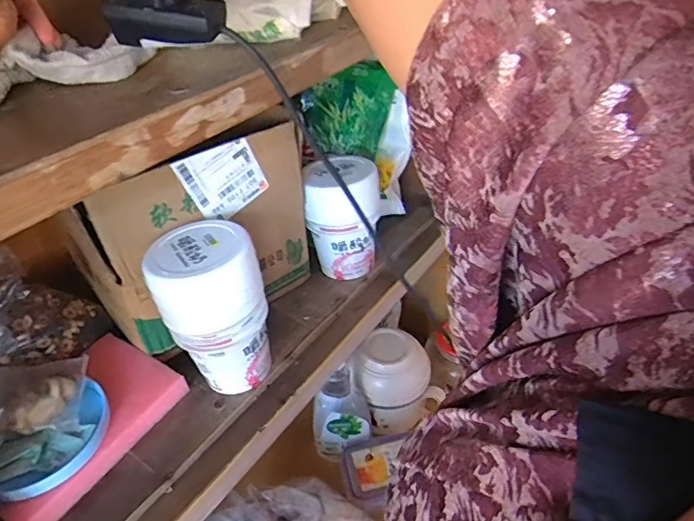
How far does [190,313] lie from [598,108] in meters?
0.36

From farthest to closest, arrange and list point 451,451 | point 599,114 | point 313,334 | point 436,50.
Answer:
point 313,334 > point 451,451 > point 436,50 > point 599,114

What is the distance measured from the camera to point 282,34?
43.9cm

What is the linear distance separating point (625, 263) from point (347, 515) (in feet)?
1.91

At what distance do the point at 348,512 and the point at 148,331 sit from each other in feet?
1.14

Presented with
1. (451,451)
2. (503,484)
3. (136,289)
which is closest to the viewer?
(503,484)

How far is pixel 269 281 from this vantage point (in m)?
0.58

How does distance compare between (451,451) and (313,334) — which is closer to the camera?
(451,451)

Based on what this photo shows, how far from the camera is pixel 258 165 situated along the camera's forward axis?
1.629 ft

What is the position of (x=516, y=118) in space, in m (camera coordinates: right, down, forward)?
(0.056, -0.047, 0.166)

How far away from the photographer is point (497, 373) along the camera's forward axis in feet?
0.70

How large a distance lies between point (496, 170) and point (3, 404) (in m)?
0.47

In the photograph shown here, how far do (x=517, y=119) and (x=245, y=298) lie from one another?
1.074 feet

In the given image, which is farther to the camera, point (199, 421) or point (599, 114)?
point (199, 421)

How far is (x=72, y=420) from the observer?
0.43m

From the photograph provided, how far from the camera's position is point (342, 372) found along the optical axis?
0.69m

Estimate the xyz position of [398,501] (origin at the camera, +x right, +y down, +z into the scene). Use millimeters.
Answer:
(29, 141, 289)

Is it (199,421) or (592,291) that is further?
(199,421)

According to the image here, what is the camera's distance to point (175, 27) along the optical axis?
0.29 m

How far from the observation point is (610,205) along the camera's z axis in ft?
0.48

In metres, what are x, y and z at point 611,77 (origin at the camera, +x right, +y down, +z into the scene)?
(0.073, -0.051, 0.141)

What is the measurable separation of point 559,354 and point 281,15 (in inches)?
14.55

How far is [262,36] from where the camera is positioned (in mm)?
436
